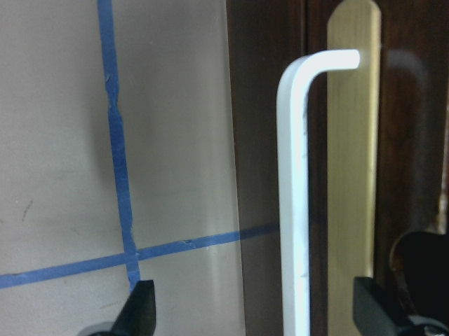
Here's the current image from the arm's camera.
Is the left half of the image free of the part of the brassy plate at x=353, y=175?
yes
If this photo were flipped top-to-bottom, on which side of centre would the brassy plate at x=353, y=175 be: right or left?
right
